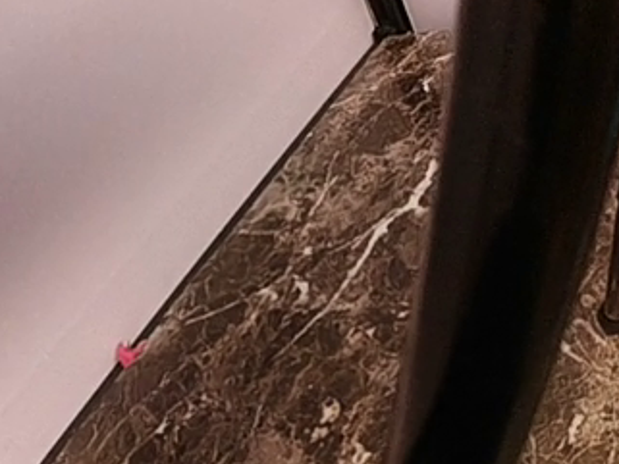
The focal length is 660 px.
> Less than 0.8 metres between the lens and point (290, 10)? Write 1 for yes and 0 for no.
1
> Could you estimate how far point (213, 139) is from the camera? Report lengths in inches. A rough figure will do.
22
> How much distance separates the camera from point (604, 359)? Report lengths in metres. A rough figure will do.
0.30
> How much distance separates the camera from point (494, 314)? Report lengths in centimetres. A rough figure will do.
5
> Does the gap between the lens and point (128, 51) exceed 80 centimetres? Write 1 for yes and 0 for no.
0
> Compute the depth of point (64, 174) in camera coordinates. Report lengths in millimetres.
437
